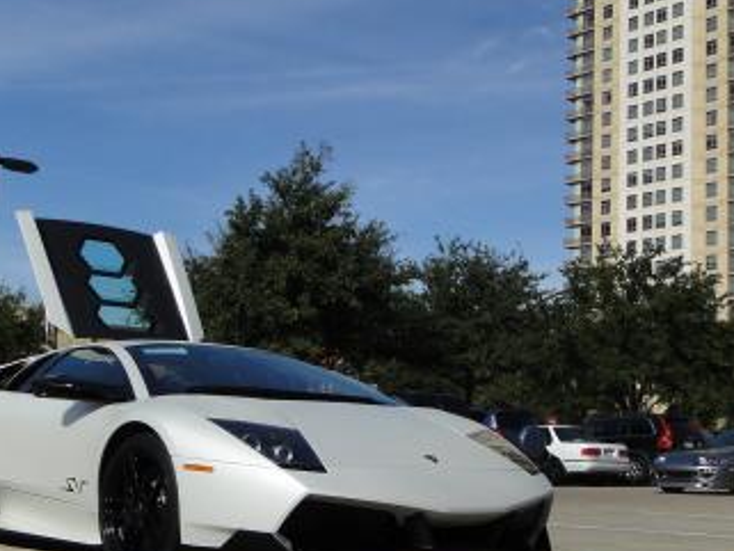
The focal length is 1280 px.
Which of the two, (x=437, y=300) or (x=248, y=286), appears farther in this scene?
(x=437, y=300)

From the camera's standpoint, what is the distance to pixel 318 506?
19.6 ft

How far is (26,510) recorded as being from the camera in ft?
25.0

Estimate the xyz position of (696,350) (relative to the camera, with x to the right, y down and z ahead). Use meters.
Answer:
(11.53, 2.65, 44.66)

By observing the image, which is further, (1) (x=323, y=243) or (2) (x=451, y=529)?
(1) (x=323, y=243)

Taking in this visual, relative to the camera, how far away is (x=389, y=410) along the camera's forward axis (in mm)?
7282

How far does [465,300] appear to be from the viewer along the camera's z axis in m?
48.0

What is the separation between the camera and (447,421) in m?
7.36

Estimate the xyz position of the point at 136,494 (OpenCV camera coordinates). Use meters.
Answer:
(-1.21, 1.16, 6.77)

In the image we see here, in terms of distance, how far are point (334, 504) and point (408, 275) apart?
30000 millimetres

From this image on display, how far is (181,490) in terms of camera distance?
632cm

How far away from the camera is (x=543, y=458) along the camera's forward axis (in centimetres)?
2635

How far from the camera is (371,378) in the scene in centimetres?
3550

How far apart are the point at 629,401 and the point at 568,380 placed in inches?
98.9

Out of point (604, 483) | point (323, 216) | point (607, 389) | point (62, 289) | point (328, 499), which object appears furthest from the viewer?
point (607, 389)

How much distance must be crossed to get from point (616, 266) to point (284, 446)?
40.3 metres

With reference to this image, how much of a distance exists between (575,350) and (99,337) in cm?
3535

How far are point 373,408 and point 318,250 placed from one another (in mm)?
26700

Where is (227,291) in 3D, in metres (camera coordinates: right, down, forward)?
(-3.66, 0.43, 33.81)

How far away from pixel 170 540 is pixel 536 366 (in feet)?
127

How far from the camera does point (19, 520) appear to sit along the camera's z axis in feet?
25.1

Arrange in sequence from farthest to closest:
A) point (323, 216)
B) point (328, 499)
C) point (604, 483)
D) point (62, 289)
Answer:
1. point (323, 216)
2. point (604, 483)
3. point (62, 289)
4. point (328, 499)
